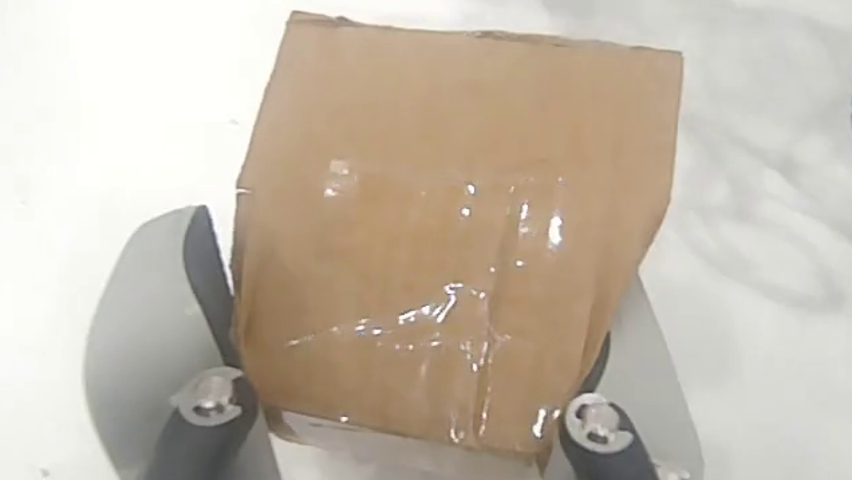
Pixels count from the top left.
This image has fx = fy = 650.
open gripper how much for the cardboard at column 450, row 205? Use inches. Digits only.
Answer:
2.9
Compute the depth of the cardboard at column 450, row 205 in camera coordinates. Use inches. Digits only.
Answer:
4.6
